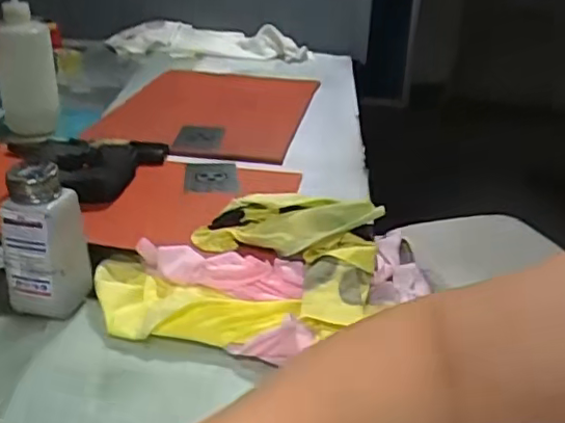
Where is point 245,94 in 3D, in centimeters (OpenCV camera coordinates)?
(-7.0, -22.2, 116.6)

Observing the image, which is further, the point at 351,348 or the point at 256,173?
the point at 256,173

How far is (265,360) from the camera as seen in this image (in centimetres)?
48.9

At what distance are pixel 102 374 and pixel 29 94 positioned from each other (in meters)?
0.556

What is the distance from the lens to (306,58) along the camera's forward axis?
1351 mm

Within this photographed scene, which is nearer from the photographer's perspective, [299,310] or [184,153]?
[299,310]

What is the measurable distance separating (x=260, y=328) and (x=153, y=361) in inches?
3.51

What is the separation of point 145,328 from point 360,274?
195 mm

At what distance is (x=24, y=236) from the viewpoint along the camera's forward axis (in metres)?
0.496

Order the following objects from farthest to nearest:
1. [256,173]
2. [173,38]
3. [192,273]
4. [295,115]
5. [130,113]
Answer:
1. [173,38]
2. [295,115]
3. [130,113]
4. [256,173]
5. [192,273]

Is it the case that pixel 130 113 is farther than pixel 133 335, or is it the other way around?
pixel 130 113

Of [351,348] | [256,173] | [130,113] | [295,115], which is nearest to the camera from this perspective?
[351,348]

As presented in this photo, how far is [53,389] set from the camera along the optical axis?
45.7 cm

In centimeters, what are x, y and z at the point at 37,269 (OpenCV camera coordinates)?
(-20.1, 4.8, 50.5)

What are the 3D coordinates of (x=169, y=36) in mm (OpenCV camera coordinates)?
(-250, -386, 1369)

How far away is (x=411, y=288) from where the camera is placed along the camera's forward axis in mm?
580

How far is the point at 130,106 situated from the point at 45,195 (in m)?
0.574

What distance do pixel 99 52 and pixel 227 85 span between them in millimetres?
346

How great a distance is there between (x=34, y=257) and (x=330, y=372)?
12.09 inches

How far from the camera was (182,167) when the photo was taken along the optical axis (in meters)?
0.763

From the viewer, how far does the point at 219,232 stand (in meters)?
0.587

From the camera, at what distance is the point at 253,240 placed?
0.576 m

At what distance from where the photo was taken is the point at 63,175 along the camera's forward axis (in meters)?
0.674
